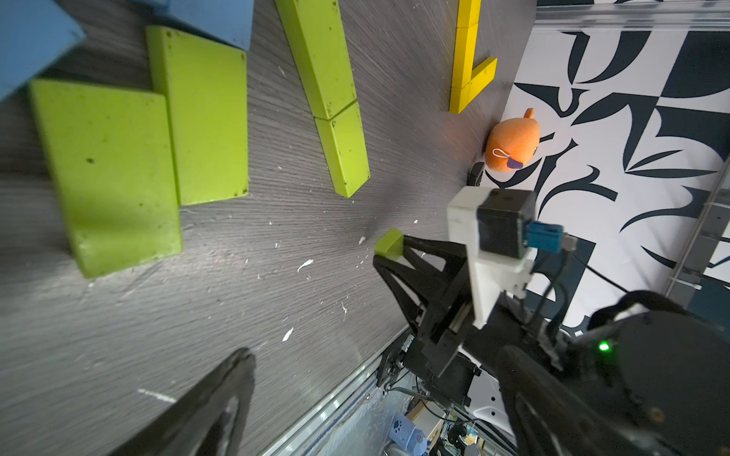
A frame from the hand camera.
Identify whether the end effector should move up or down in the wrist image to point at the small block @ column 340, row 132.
Head up to aim at the small block @ column 340, row 132.
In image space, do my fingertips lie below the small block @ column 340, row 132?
Yes.
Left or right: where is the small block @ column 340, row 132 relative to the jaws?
I'd say left.
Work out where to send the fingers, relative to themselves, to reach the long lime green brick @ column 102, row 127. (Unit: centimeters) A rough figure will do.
8 cm left, 8 cm up and 2 cm forward to get there.
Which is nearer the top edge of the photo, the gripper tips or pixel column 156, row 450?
The gripper tips are nearer the top of the photo than pixel column 156, row 450.
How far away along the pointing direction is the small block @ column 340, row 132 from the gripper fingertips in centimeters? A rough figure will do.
Still 11 cm.
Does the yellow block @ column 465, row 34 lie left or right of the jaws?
My answer: right.
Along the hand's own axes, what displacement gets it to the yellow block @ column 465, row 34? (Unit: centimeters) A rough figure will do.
The hand-frame displacement from the fingertips to the yellow block @ column 465, row 34 is 11 cm right, 13 cm up and 28 cm forward.
